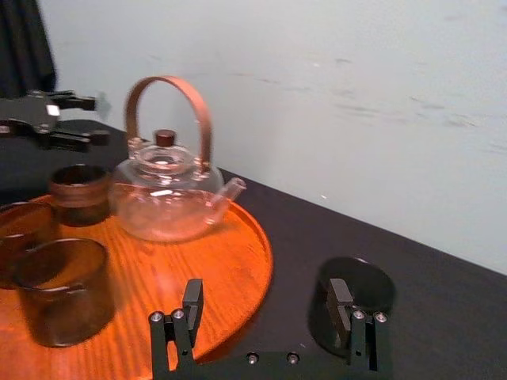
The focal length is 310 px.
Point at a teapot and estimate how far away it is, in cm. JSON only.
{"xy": [168, 193], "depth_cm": 35.4}
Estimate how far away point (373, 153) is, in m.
0.45
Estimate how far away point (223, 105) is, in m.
0.58
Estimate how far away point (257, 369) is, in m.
0.12
